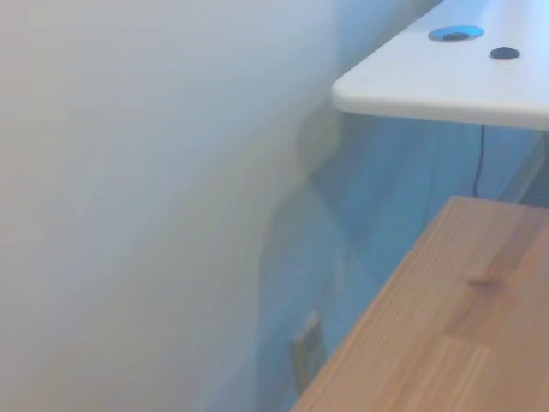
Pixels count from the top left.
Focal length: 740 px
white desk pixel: (500,63)
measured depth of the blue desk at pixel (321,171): blue desk not found
